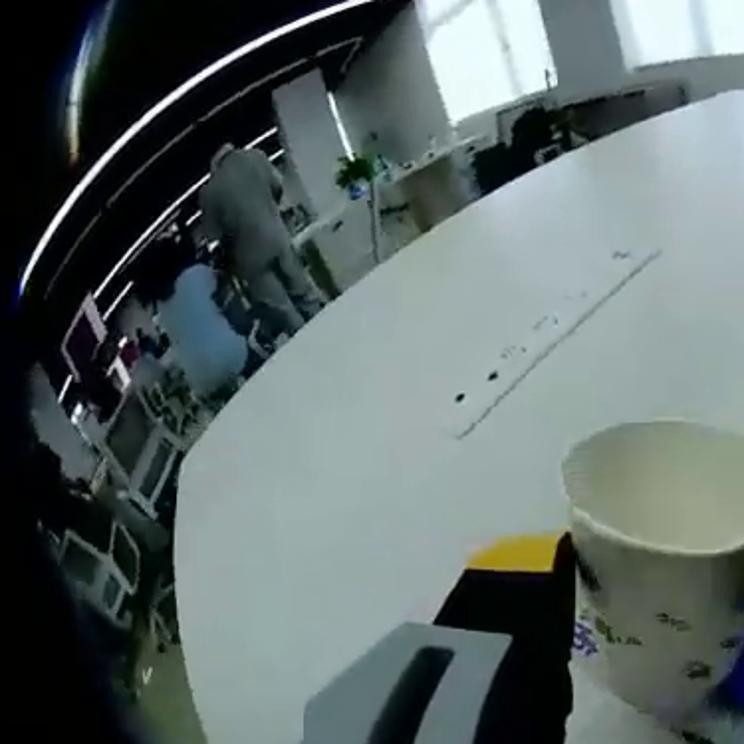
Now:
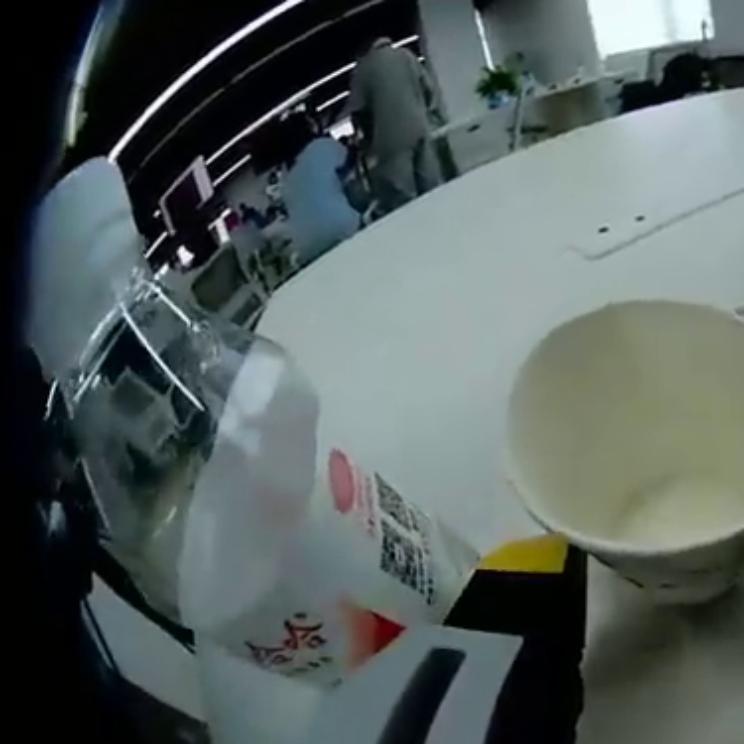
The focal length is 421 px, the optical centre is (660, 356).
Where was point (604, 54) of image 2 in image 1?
[454, 120]
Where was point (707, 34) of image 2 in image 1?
[551, 83]
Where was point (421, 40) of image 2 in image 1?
[280, 132]
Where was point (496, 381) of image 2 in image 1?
[408, 603]
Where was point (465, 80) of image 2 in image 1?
[325, 171]
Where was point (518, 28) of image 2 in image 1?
[371, 105]
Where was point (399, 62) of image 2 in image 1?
[247, 171]
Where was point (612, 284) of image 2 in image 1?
[481, 472]
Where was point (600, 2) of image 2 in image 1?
[445, 67]
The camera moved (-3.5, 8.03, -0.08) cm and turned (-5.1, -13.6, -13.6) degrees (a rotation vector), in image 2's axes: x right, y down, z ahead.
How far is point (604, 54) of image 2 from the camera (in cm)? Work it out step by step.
Same point in image 1: (454, 120)
Lens distortion: too large to triangulate
Estimated depth ≈ 348.2 cm
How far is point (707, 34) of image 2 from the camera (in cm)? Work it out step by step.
Same point in image 1: (551, 83)
Lens distortion: too large to triangulate
Estimated depth ≈ 246.6 cm
